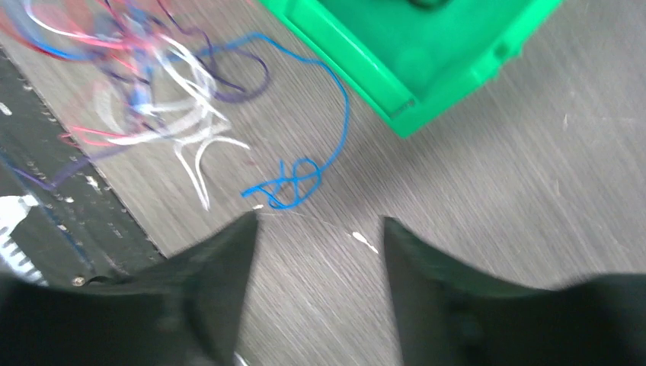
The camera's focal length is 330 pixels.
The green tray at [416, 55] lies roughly 0.15 meters from the fingertips.
